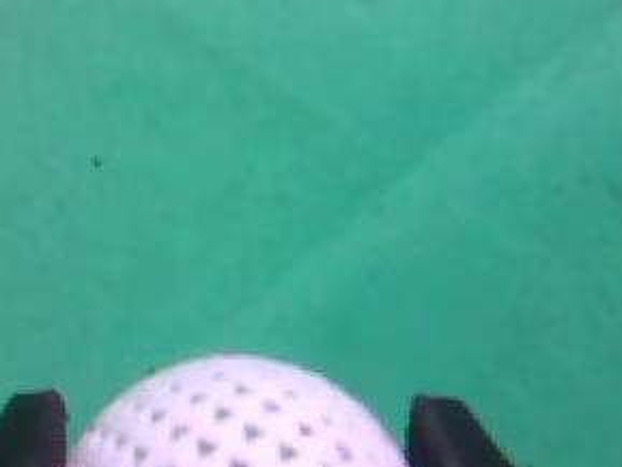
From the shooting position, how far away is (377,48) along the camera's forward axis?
5.69 inches

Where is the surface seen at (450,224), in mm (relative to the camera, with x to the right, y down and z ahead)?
(19, -1, 146)

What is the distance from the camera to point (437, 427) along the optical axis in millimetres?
110

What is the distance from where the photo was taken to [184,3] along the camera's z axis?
14.0cm

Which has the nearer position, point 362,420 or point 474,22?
point 362,420

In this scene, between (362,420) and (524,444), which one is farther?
(524,444)

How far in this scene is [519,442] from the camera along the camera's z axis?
147 millimetres

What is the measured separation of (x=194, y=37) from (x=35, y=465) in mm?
64

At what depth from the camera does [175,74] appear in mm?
140

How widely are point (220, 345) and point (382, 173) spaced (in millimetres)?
32

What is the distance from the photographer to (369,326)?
14.3cm

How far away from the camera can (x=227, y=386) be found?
106 mm

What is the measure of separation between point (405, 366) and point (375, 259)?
1.5 cm

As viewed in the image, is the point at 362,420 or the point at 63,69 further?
the point at 63,69

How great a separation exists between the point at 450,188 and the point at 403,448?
37 mm

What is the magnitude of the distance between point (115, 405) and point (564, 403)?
6.8cm

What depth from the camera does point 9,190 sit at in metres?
0.135

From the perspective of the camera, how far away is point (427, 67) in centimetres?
14.6

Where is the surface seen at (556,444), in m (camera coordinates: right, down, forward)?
(0.033, 0.028, 0.148)

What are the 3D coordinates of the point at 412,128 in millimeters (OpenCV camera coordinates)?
(14, -14, 145)

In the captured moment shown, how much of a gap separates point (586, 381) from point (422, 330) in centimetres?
2.4
